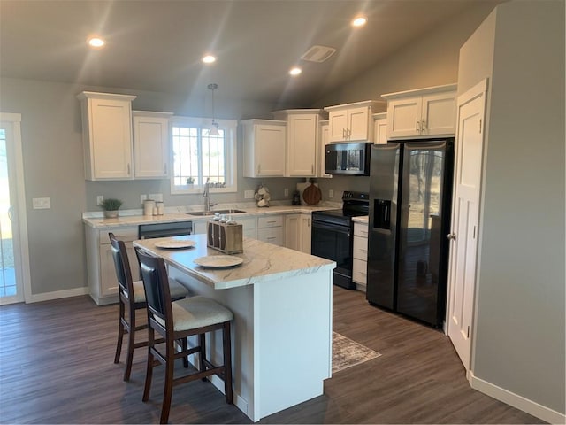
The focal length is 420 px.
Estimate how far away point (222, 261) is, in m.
2.619
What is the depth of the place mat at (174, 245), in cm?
318.0
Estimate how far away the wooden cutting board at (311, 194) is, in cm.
637.5
